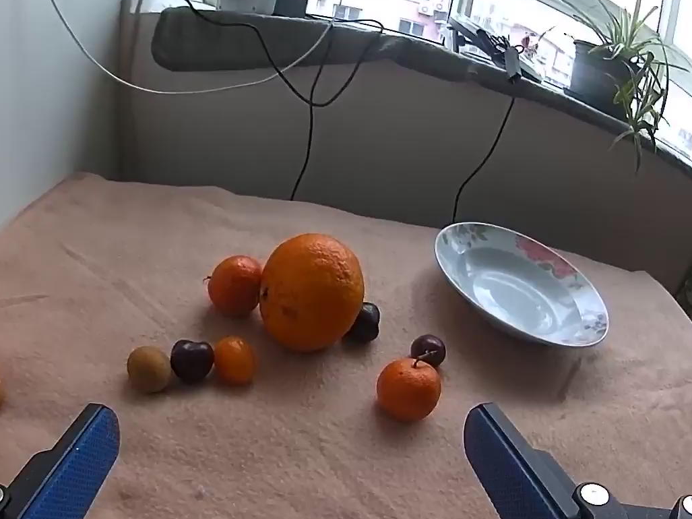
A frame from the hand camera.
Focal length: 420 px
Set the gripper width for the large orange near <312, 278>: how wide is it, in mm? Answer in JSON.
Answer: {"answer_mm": 62}
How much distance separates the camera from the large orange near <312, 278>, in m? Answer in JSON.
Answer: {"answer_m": 0.232}
